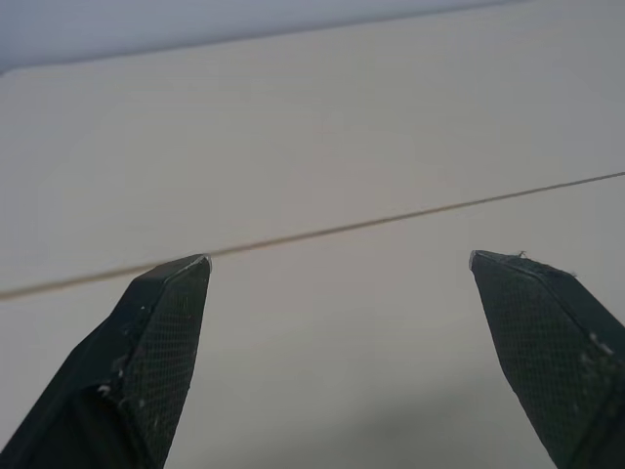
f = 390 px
(1) Please report the distance between the lens and the spot at pixel [145, 398]. A rough figure will do.
Solution: roughly 62 millimetres
(2) Tell me the distance from the viewpoint to the spot at pixel [551, 319]. A rough figure will do.
Solution: roughly 68 millimetres
(3) the depth at the spot at pixel [128, 293]? A rough figure will do.
Solution: roughly 72 millimetres
(4) How far is the spot at pixel [559, 304] from where the picture was taken? A rough figure will do.
Solution: roughly 66 millimetres
(5) Depth to the spot at pixel [151, 406], please. A rough figure will do.
Solution: roughly 64 millimetres
(6) Could you estimate how far the spot at pixel [555, 445] is from the camera? A rough figure will do.
Solution: roughly 68 millimetres
(7) how far away is the spot at pixel [581, 410] from the camera in this shot
A rough figure will do.
Solution: roughly 62 millimetres
